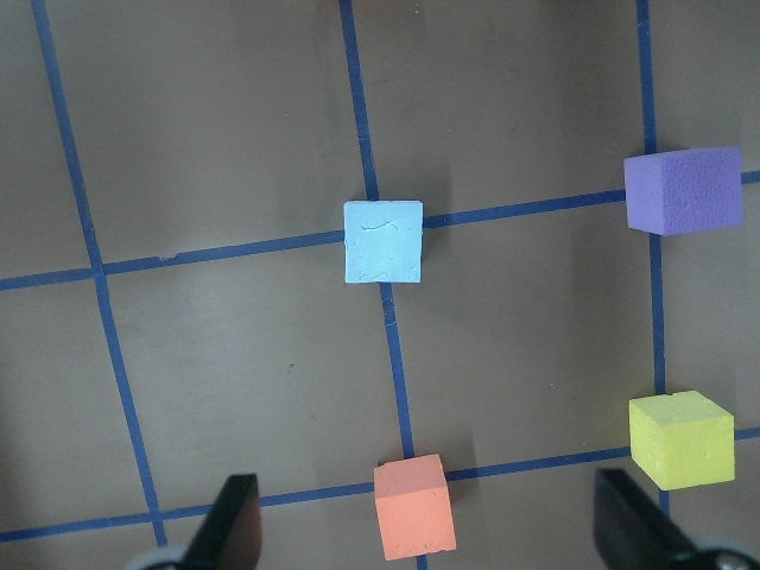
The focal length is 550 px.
Horizontal alignment with the block located at 682,432 requires moving which way, left or right?
(A) right
(B) left
-> (A) right
How far is it, along the gripper's heading, from the fingertips to the block located at 682,432?
(A) 45.8 cm
(B) 28.1 cm
-> (B) 28.1 cm
